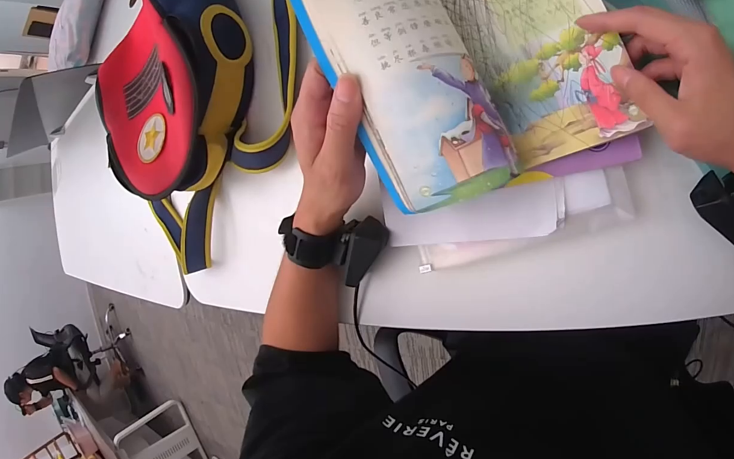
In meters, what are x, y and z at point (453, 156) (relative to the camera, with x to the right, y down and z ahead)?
(0.053, -0.045, 0.221)

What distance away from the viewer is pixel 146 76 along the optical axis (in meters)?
0.435

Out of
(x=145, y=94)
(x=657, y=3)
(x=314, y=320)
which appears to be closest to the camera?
(x=657, y=3)

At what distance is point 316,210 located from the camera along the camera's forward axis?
28.9 centimetres

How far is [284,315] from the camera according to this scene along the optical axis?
35.9 centimetres

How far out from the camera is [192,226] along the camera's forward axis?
47.1 cm

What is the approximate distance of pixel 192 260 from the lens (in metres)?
0.476

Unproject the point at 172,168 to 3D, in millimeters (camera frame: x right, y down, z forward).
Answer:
(-237, -68, 395)

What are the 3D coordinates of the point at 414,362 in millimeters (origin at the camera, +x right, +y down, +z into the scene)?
(154, 479, 1258)

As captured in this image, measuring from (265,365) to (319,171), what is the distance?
0.241 meters

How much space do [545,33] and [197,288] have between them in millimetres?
575

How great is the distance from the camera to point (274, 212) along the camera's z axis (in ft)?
1.487

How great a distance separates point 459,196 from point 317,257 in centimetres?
14.5

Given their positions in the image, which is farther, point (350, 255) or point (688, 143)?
point (350, 255)

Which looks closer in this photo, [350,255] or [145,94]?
[350,255]

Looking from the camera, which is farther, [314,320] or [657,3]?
[314,320]

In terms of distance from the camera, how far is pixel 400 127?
0.227m

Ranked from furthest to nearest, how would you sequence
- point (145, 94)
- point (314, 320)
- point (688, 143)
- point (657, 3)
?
1. point (145, 94)
2. point (314, 320)
3. point (657, 3)
4. point (688, 143)

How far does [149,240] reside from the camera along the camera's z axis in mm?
632

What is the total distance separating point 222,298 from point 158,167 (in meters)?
0.218

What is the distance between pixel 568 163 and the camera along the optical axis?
23.7 cm

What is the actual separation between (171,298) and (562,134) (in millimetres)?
659

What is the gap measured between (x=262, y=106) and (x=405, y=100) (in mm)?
265
